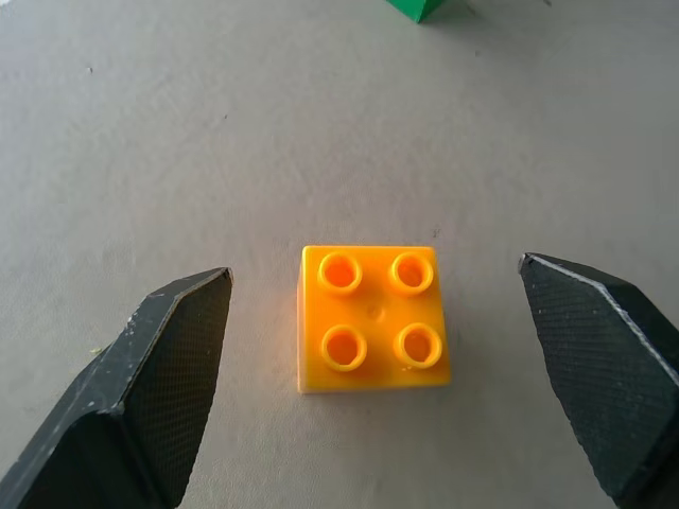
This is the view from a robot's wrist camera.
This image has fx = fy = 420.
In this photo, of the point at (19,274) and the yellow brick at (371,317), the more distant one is the point at (19,274).
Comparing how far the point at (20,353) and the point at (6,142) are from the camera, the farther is the point at (6,142).
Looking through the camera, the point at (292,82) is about 16 cm away.
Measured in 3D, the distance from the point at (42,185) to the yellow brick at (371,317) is 12 cm.
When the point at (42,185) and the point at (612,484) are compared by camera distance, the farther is the point at (42,185).
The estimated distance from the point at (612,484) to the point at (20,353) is 14 cm.
